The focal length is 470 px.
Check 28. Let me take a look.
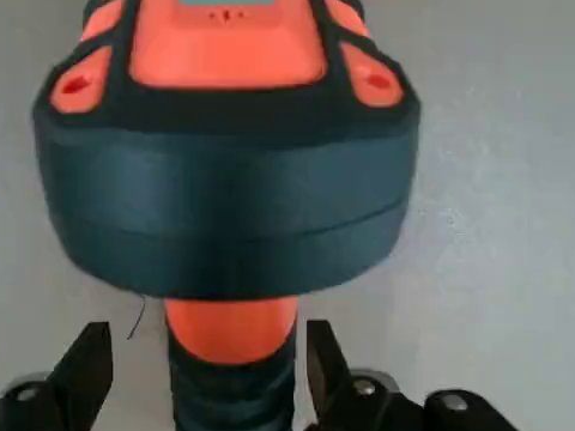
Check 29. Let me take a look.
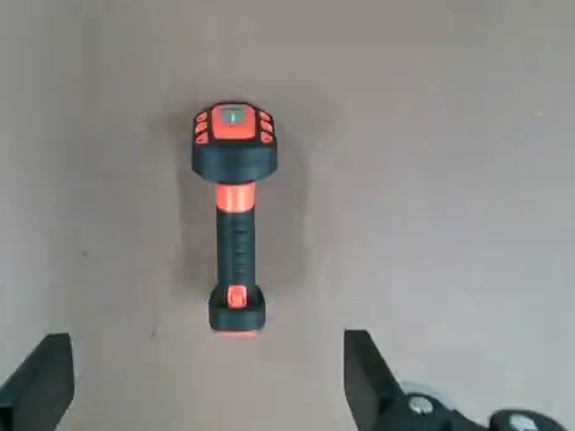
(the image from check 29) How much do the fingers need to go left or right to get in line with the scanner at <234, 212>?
Right 0.5 cm.
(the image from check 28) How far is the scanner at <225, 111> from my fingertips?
Around 10.9 cm.
